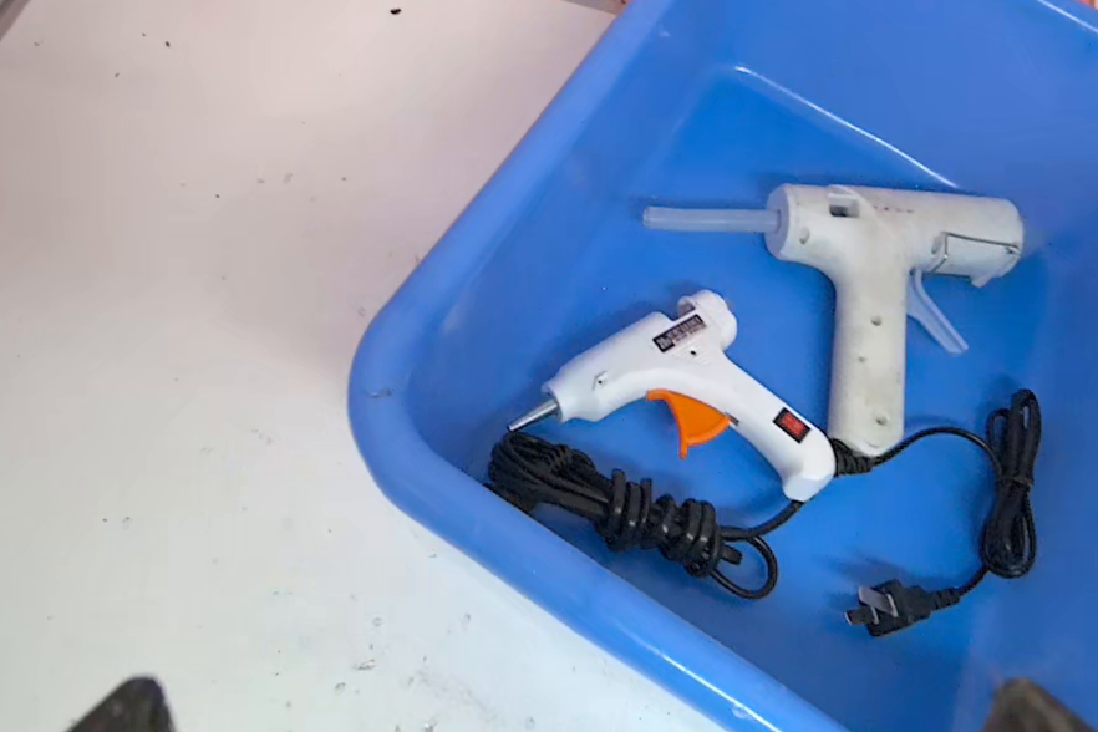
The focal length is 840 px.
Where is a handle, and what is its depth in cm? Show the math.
Location: (869, 301)
Edge pixels: (865, 453), (870, 272)
Size in the image = sqrt((870 - 865)**2 + (453 - 272)**2) = 181 px
Actual size ~ 9.3 cm
Distance = focal length * actual size / size in the image = 840 * 9.3 / 181 = 43.2 cm
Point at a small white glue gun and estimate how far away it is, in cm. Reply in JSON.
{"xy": [661, 357], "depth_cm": 39.7}
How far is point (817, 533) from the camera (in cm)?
39.5
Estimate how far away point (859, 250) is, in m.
0.45
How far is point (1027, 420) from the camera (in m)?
0.43
